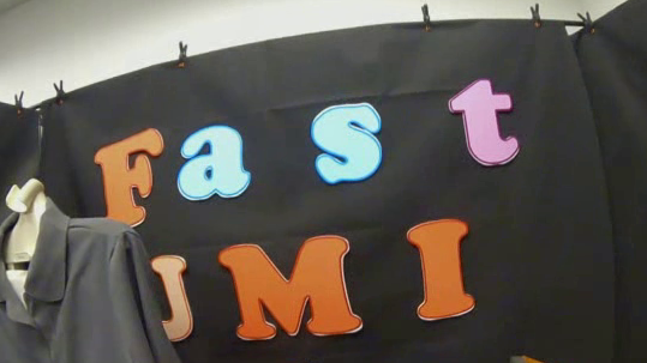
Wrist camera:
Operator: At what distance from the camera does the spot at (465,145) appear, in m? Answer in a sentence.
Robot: From the lens, the spot at (465,145) is about 1.061 meters away.
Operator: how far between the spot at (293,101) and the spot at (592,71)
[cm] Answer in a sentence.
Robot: The vector from the spot at (293,101) to the spot at (592,71) has a length of 96.5 centimeters.
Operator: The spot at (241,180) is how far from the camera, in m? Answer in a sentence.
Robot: In this image, the depth of the spot at (241,180) is roughly 1.133 meters.
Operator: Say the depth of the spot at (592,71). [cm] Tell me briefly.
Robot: The spot at (592,71) sits 97.9 centimeters from the camera.
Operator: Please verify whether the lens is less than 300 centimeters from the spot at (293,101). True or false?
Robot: true
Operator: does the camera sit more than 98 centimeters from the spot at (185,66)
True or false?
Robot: true
